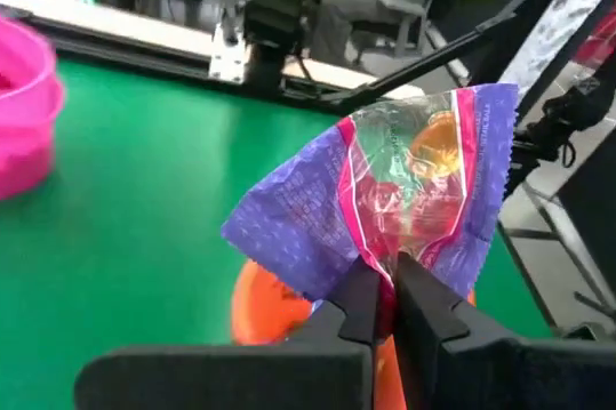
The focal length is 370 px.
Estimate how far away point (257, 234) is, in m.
0.108
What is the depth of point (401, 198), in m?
0.108
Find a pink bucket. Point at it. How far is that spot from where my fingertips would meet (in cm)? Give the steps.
Where the fingertips would meet: pixel (385, 272), depth ≈ 11.0 cm
Pink bucket: pixel (24, 94), depth ≈ 28.8 cm
Ahead = object depth - fingertip depth = 28.8 - 11.0 = 17.8 cm
Right of the fingertips ≈ -26.6 cm
Down from the fingertips ≈ -10.8 cm
Total distance = √(ahead² + right² + down²) = √(17.8² + (-26.6)² + (-10.8)²) = 33.8 cm
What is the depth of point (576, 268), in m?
2.128
